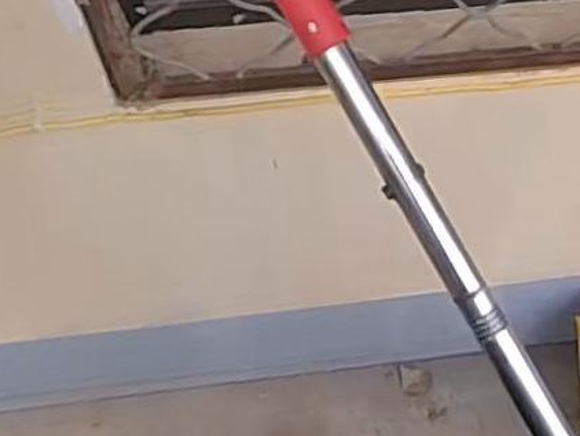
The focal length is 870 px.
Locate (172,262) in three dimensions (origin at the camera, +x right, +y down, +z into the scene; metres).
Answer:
(-0.146, 0.053, 1.139)

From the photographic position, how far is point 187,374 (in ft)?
6.00

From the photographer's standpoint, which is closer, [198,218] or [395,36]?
[395,36]

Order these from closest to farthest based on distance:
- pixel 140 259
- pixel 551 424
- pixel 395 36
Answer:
pixel 551 424, pixel 395 36, pixel 140 259

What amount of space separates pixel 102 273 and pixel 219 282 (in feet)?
0.51

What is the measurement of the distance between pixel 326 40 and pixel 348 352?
136.8 centimetres

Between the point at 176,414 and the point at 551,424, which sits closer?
the point at 551,424

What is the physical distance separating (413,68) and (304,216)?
0.33 m

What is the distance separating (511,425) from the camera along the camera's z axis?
172.8 cm

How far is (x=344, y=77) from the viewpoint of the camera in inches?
19.29

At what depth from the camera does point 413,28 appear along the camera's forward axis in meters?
0.94

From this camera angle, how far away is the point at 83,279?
109.1 centimetres

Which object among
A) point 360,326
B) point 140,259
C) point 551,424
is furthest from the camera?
point 360,326

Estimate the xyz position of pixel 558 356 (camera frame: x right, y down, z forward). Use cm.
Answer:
(49.4, 25.5, 158.3)

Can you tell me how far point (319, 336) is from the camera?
1.78 metres

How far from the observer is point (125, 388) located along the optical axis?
1.84 meters

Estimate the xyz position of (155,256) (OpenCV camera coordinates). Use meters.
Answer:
(-0.165, 0.046, 1.126)

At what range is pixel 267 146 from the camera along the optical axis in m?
1.11

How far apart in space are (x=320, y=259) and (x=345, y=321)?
577mm

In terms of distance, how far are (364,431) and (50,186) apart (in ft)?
3.22

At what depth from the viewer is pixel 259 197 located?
1145mm

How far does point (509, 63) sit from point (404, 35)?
0.393 feet

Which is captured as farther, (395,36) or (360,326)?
(360,326)
